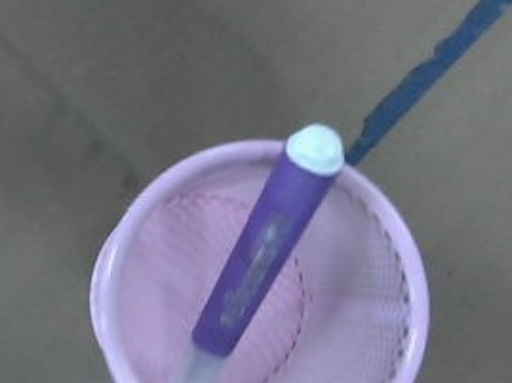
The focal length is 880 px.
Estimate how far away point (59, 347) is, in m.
0.325
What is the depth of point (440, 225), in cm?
34.7
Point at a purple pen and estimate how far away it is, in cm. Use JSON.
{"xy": [309, 164], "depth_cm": 22.1}
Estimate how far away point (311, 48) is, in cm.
34.7
